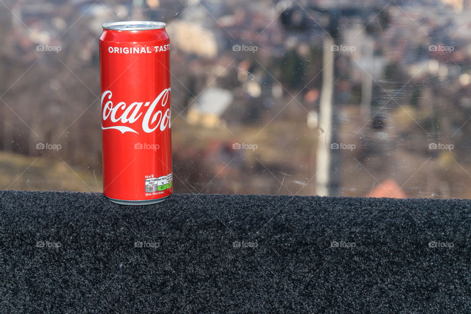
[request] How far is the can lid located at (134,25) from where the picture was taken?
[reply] ~0.567 meters
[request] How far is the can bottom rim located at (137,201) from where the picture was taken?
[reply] ~0.568 meters
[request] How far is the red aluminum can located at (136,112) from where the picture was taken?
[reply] ~0.556 meters
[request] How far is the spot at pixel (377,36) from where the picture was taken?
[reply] ~0.684 meters
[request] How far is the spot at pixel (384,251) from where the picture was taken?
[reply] ~0.553 meters
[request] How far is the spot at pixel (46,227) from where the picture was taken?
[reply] ~0.565 meters
